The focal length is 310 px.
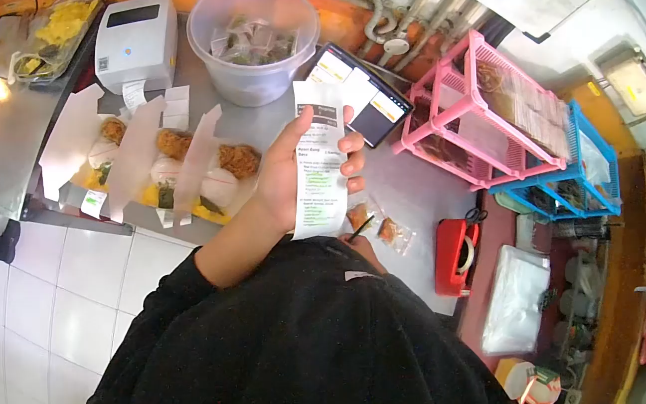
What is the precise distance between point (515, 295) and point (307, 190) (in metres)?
0.78

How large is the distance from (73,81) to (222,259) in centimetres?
66.0

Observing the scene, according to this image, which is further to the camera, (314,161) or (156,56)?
(156,56)

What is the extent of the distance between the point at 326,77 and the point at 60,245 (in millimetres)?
1571

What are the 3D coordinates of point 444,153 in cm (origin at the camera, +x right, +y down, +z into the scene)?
(33.4, -13.7, 78.9)

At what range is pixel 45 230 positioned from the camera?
1.16 meters

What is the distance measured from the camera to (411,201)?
0.77 meters

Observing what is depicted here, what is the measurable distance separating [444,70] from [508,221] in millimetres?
475

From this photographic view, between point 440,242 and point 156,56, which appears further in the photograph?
point 440,242

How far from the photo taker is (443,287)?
0.74m

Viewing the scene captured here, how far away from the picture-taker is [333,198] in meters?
0.32

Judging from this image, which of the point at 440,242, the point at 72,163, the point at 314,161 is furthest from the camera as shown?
the point at 440,242

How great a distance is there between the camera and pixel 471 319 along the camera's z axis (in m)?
0.75

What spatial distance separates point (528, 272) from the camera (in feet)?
2.52

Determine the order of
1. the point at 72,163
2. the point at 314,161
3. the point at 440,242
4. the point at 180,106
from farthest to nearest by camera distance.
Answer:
the point at 440,242 → the point at 180,106 → the point at 72,163 → the point at 314,161

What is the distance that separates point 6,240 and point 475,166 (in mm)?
2213

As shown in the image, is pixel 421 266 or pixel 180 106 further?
pixel 421 266

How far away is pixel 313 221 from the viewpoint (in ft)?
1.05

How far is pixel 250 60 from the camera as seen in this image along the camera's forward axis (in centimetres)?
64.6

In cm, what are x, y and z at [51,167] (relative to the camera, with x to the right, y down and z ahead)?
(-55.2, -9.5, 44.9)

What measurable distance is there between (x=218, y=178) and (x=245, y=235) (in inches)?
14.20

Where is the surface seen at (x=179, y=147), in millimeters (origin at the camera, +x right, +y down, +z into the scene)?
(-297, -122, 594)

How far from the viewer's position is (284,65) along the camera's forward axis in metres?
0.51
